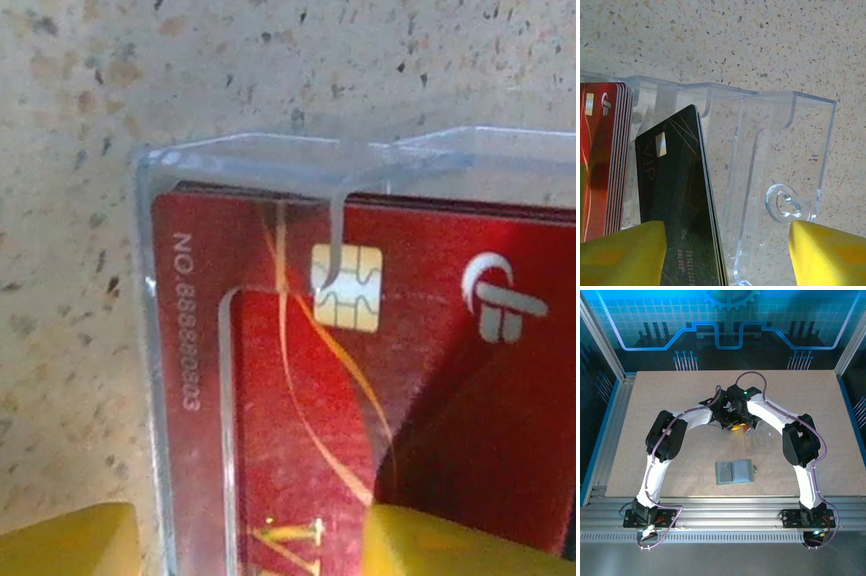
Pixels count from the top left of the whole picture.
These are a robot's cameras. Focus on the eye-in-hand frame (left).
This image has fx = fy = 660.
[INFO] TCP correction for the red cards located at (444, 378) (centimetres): 2.4 right; 2.7 up
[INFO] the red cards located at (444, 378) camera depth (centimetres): 8.1
